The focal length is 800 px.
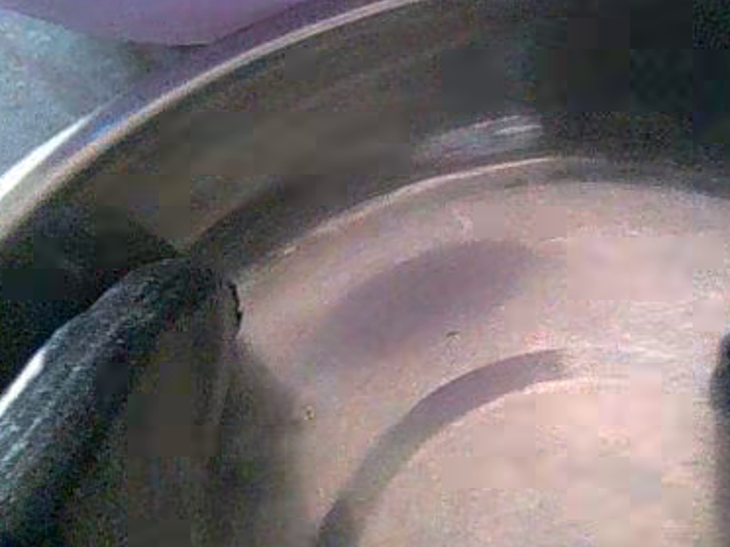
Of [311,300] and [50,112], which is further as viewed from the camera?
[50,112]

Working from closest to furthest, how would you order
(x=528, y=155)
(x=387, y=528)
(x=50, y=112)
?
(x=387, y=528), (x=528, y=155), (x=50, y=112)

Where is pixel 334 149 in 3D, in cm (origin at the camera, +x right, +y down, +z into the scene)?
(-0.4, -1.8, 11.4)

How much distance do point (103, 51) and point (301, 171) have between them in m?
0.059

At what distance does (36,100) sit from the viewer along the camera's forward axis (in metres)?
0.147

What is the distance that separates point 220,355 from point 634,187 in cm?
6.2

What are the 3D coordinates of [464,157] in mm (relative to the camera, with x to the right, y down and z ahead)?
(14, -17, 114)

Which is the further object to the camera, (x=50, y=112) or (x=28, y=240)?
(x=50, y=112)

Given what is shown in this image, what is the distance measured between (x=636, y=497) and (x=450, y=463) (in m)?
0.022

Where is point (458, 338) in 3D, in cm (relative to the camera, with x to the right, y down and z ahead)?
(1.2, 0.8, 10.4)

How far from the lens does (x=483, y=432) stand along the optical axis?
9.8 cm

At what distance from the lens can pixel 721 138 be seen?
0.109m

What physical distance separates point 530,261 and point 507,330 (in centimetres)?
1.1

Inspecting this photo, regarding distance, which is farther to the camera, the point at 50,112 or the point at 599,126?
the point at 50,112

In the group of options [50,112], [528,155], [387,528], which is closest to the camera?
[387,528]

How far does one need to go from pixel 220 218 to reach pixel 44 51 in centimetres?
6.6

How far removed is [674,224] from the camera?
0.350 ft

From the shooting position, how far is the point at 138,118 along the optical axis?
0.107 m

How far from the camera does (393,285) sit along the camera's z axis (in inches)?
4.31

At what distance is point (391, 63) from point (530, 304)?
39 millimetres

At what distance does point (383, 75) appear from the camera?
0.365 feet

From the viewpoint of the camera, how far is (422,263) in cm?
11.0

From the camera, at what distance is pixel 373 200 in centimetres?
11.4
